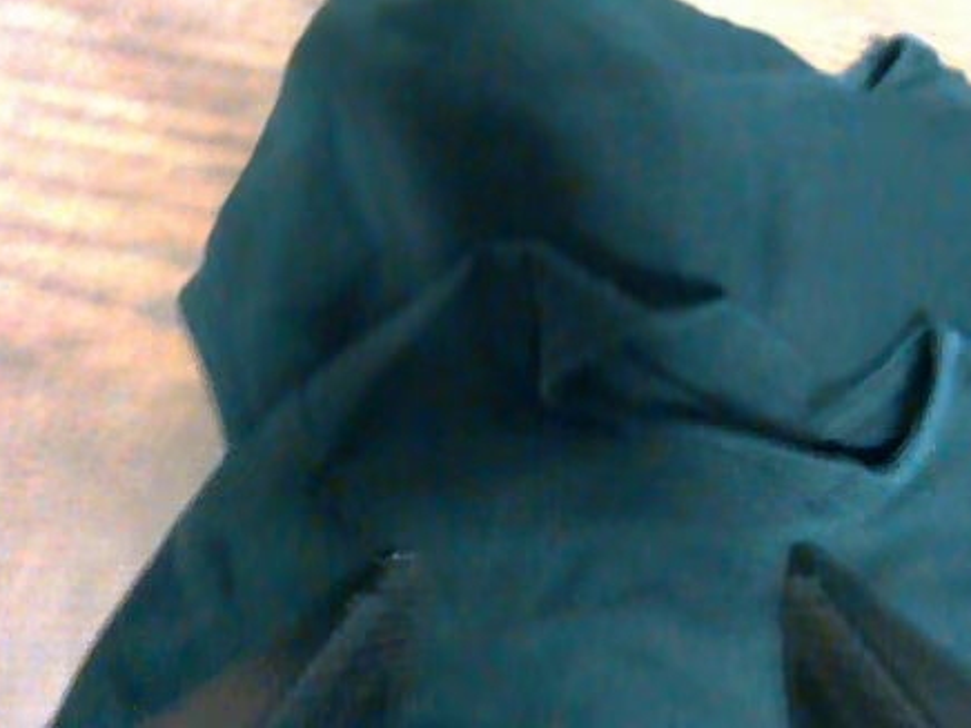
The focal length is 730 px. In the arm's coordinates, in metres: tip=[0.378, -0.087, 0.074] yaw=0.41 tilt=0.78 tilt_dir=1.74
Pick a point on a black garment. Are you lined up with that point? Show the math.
Black garment: at (664, 306)
Spot straight below the gripper: (503, 570)
Offset right in the picture ~ 0.038 m
Offset up in the picture ~ 0.065 m
Picture right, in the arm's axes = (cos(yaw), sin(yaw)) = (cos(0.41), sin(0.41)) = (0.917, 0.399)
Picture up, in the arm's axes = (-sin(yaw), cos(yaw)) = (-0.399, 0.917)
Move = offset right * picture right + offset up * picture up = 0.038 * (0.917, 0.399) + 0.065 * (-0.399, 0.917) = (0.009, 0.075) m
New position = tip + move = (0.378, -0.087) + (0.009, 0.075) = (0.387, -0.012) m
Length of the move = sqrt(0.009**2 + 0.075**2) = 0.076 m
Lined up (within 0.02 m)? 0.076 >= 0.02, so no
